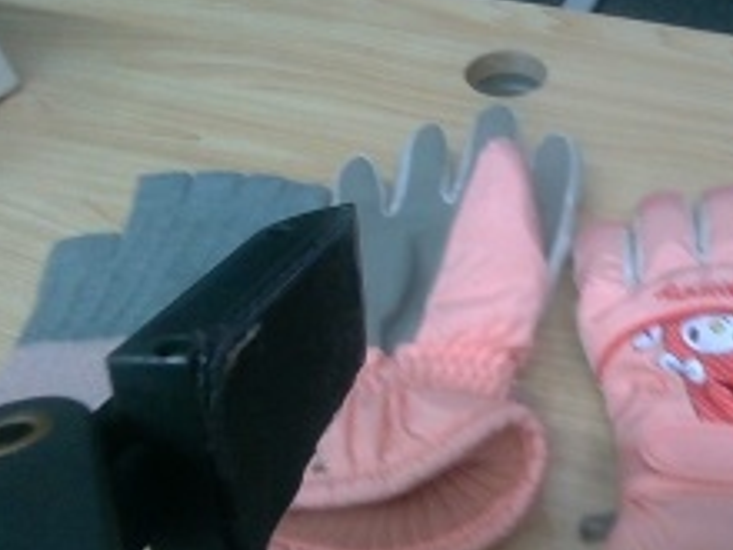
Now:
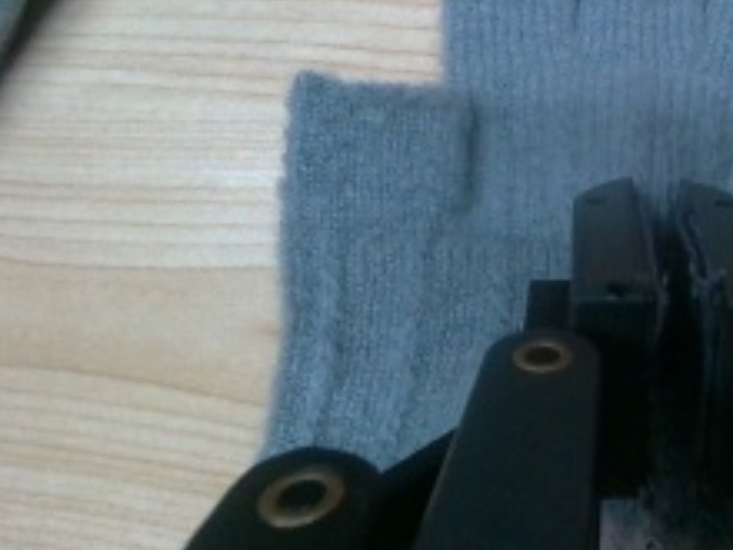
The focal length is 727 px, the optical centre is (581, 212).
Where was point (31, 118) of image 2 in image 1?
out of view
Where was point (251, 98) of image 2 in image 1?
out of view
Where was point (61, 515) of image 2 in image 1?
out of view
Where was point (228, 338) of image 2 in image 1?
out of view
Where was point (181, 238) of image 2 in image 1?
out of view
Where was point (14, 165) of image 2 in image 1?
out of view
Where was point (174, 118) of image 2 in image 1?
out of view
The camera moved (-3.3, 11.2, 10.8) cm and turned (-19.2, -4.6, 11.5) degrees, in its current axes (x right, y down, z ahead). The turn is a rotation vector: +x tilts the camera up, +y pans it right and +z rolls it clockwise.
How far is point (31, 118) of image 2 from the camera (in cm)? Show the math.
In image 1: out of view, so can't triangulate
Estimated depth ~ 15.7 cm
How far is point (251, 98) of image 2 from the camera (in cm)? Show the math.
In image 1: out of view, so can't triangulate
Estimated depth ~ 15.0 cm
